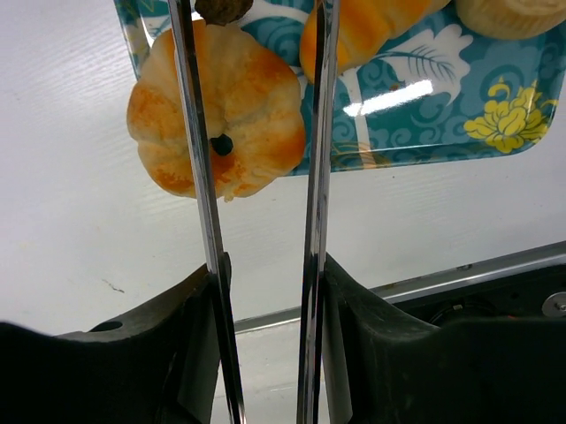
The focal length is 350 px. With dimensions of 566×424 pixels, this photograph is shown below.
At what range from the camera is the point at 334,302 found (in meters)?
0.092

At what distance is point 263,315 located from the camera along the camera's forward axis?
33.6 cm

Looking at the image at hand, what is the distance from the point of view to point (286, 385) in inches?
15.18

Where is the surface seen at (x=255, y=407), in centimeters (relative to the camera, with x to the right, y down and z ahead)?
(-3.5, 22.8, 40.9)

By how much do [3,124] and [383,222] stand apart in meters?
0.295

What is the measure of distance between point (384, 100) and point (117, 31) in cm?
17.9

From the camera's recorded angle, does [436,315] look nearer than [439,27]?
No

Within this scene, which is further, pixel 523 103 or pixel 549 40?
pixel 523 103

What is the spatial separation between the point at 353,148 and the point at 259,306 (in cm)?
17.3

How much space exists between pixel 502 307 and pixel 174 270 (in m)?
0.306

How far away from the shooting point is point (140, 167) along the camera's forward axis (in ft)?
0.871

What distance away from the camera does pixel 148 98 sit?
0.192 meters

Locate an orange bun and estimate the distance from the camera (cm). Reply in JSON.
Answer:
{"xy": [216, 109], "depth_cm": 19.1}

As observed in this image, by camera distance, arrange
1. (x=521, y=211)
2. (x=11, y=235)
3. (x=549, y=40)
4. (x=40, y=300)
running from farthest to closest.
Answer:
(x=40, y=300) > (x=11, y=235) > (x=521, y=211) > (x=549, y=40)

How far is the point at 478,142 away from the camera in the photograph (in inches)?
9.63

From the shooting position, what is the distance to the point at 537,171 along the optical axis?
0.845ft

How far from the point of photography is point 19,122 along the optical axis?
0.824 feet

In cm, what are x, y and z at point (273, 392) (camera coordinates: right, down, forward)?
(-1.2, 20.2, 39.3)
